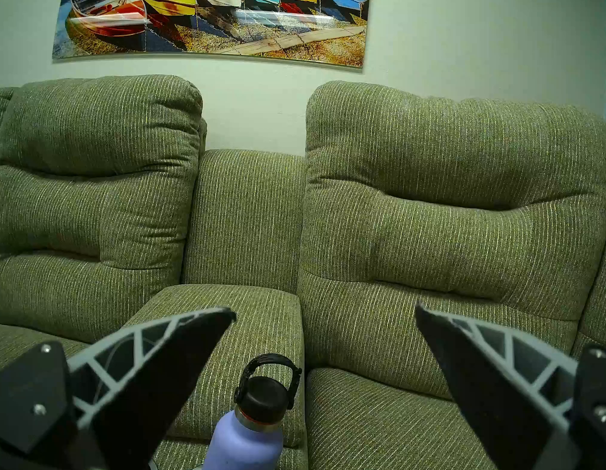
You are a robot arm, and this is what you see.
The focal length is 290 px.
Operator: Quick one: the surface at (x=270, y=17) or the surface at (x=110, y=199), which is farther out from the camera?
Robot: The surface at (x=270, y=17).
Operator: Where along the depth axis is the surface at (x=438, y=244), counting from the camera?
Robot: 22.5 in.
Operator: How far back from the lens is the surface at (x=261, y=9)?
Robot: 36.0 in.
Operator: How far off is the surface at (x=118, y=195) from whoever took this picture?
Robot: 25.8 in.
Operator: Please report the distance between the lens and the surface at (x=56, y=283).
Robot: 24.5 in.
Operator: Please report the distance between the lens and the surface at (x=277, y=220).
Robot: 30.2 in.
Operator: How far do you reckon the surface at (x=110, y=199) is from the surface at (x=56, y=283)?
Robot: 9.3 in.
